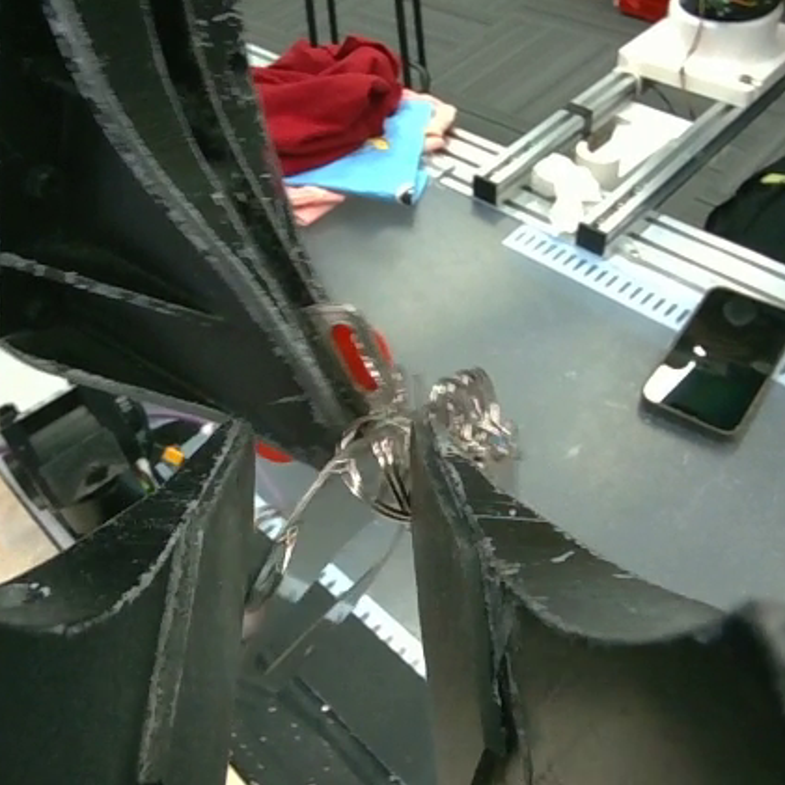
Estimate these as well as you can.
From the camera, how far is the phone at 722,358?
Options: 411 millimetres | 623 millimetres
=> 623 millimetres
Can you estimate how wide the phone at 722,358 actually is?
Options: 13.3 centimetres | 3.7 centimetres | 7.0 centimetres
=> 7.0 centimetres
